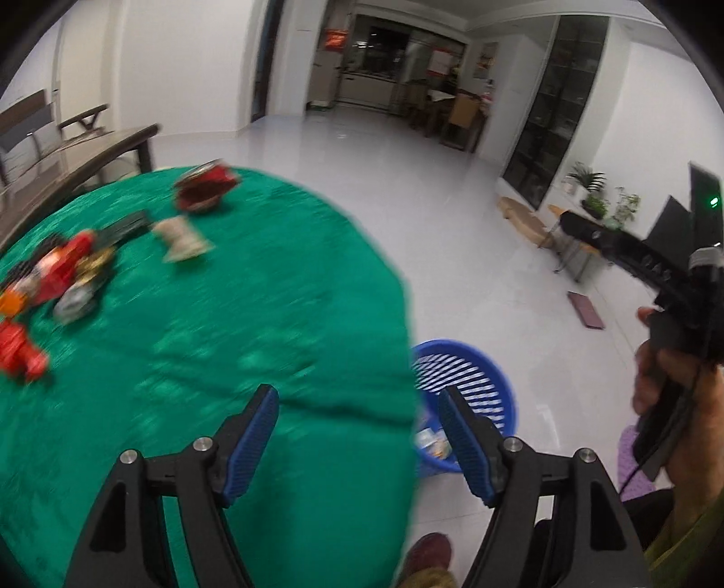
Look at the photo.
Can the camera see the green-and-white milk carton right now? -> No
Tell me the distance from the camera to the green-clothed table at (204, 362). -> 6.4 in
